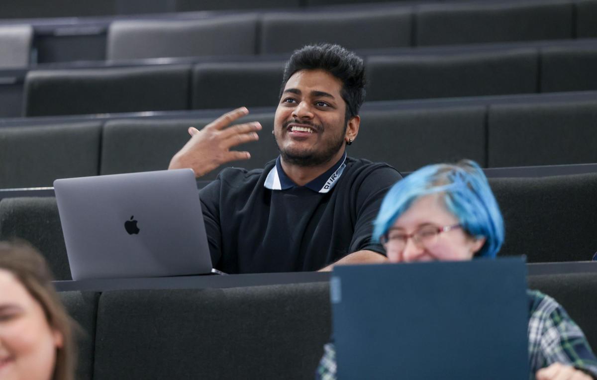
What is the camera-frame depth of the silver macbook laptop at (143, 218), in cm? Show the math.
Opposite edges: (61, 226), (204, 226)
True size across the view ≈ 29.7 cm
Size in pixels = 204 − 61 = 143 px
Focal length ≈ 2290 px
Distance from the camera = focal length × true size ÷ size in pixels = 2290 × 29.7 ÷ 143 = 475.6 cm
